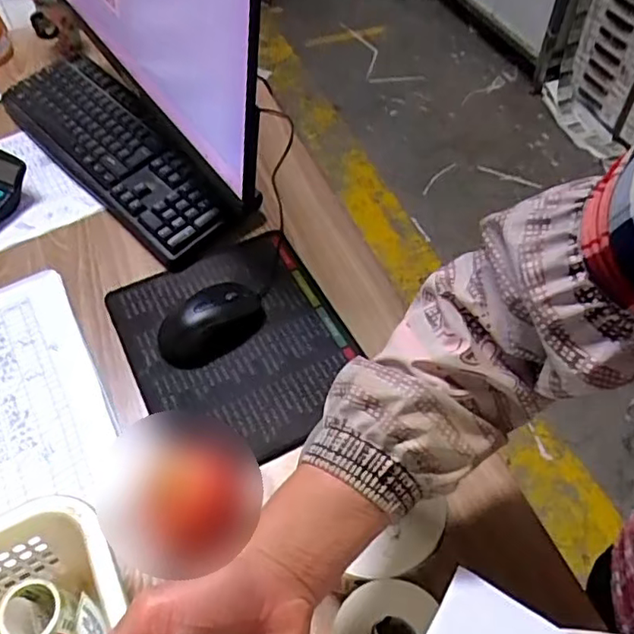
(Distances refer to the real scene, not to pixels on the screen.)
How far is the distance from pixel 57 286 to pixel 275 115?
0.370 meters

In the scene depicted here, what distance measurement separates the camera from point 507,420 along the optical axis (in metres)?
0.374

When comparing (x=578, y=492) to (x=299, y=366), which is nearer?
(x=299, y=366)

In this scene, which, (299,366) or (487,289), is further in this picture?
(299,366)

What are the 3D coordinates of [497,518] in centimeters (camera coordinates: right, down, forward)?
(15.0, 16.8, 49.3)

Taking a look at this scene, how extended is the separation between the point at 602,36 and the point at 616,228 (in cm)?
207.5

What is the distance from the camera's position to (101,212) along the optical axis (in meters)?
0.712

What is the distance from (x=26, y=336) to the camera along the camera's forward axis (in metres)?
0.607

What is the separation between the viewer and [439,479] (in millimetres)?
328

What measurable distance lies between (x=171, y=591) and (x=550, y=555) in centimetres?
33.2

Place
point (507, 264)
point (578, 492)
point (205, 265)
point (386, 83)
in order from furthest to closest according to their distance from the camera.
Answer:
point (386, 83), point (578, 492), point (205, 265), point (507, 264)

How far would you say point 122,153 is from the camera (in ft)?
2.441

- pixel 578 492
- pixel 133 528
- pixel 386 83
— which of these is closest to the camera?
pixel 133 528

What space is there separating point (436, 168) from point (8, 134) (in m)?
1.467

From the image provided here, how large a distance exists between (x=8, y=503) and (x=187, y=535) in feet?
0.567

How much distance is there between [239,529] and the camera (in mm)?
455

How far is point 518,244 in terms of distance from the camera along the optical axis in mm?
295

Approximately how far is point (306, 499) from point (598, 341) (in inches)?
6.71

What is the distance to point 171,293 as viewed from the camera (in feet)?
2.094

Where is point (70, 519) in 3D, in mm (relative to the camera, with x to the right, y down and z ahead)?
(-171, 141, 415)

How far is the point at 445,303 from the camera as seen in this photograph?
33.9 cm

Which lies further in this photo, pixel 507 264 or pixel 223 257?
pixel 223 257

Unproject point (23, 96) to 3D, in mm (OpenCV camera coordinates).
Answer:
(-400, -300, 812)
